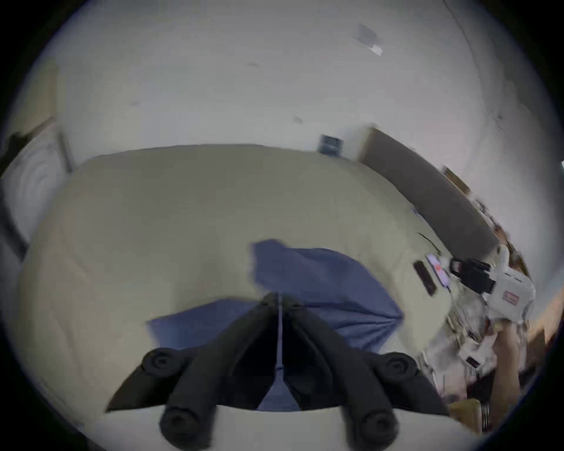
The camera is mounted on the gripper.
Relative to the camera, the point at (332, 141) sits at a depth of 1105 millimeters.
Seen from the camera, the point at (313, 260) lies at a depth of 410 millimeters.
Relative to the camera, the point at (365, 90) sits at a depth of 828 millimeters.
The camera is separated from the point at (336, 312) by 314 millimeters.
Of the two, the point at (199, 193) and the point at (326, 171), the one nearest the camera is the point at (199, 193).
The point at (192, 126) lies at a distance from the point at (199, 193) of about 558 millimeters.
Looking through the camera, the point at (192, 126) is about 728 millimeters away.
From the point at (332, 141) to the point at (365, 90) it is 490 millimeters.
